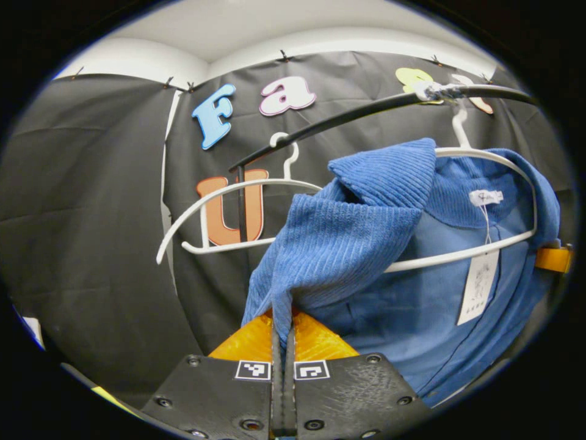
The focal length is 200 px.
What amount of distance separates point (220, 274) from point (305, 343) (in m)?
0.656

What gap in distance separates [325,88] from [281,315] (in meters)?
0.768

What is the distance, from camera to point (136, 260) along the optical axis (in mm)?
533

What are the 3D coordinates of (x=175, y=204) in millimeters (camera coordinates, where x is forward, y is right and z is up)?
(679, -469, 73)

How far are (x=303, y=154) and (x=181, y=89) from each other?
2.701 feet

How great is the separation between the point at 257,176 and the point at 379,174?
0.560 metres

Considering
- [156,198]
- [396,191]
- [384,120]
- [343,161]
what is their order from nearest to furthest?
[396,191] < [343,161] < [384,120] < [156,198]

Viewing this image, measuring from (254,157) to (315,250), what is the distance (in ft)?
0.982

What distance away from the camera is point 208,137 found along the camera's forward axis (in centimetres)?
66.5

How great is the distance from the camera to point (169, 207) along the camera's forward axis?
68.1cm

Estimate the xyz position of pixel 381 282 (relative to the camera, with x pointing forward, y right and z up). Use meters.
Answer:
(0.149, 0.077, -0.060)

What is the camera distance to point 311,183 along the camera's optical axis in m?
0.581

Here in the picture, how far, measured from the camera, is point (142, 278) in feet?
1.767

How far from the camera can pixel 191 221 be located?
67.6 cm

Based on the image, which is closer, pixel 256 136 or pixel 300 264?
pixel 300 264

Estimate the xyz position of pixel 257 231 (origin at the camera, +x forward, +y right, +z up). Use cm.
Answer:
(63.6, -11.6, -4.2)

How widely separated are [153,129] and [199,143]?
25.0 cm

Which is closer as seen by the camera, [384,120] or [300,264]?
[300,264]

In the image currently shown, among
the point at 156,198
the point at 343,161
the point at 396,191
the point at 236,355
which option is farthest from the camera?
the point at 156,198

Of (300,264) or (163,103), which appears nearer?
(300,264)

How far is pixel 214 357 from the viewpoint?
66mm

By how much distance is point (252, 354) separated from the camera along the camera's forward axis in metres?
0.073

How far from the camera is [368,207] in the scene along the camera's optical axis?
100 mm
